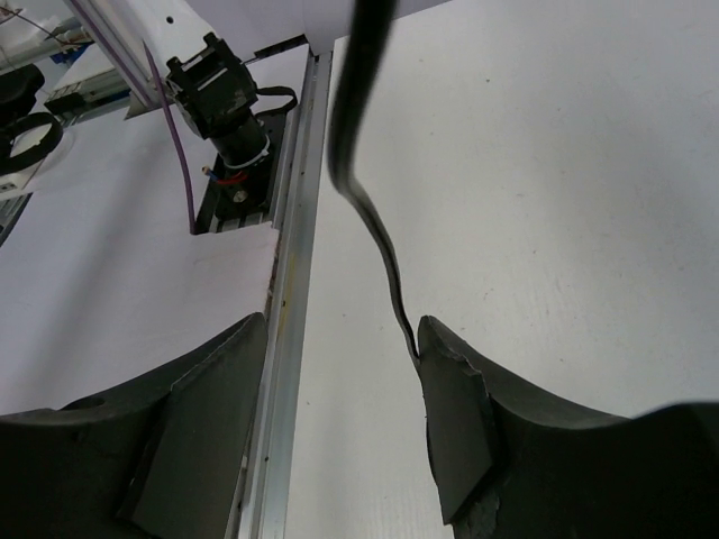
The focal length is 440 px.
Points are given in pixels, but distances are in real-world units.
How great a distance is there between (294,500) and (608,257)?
29.0cm

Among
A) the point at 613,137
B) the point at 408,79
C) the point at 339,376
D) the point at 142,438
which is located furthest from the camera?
the point at 408,79

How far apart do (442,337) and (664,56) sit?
503 mm

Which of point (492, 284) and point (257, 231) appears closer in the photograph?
point (492, 284)

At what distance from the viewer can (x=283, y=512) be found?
0.974 ft

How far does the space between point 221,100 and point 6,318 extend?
39.3cm

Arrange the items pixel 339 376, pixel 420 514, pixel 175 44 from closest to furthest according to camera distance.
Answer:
pixel 420 514
pixel 339 376
pixel 175 44

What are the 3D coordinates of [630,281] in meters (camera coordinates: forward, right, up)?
(0.316, 0.196, -0.004)

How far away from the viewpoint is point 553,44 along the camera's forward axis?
52.4cm

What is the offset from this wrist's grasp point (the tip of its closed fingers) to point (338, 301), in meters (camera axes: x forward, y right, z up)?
(0.243, -0.012, -0.006)

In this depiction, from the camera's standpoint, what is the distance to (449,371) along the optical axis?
98 mm

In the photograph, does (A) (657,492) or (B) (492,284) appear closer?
(A) (657,492)

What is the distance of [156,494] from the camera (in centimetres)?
7.0

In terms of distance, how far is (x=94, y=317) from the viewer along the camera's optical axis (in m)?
0.493

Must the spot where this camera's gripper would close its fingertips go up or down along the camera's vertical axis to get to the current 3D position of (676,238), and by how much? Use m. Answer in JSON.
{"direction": "up", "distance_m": 0.045}

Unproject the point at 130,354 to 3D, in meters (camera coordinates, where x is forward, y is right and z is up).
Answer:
(0.436, -0.229, -0.078)

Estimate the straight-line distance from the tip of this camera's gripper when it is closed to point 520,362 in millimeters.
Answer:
201

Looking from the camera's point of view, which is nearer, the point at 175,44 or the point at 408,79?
the point at 175,44

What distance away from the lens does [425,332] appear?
0.445 ft

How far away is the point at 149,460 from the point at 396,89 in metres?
0.584

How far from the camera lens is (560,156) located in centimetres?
41.0

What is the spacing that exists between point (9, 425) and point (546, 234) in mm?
376

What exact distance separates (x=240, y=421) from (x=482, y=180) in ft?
1.206

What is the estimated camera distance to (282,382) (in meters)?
0.361

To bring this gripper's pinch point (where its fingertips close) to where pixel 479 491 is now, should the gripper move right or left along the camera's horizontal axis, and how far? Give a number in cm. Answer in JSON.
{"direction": "right", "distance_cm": 2.7}

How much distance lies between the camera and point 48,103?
0.881 m

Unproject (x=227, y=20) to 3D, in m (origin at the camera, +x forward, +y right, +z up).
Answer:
(0.734, -0.223, 0.431)
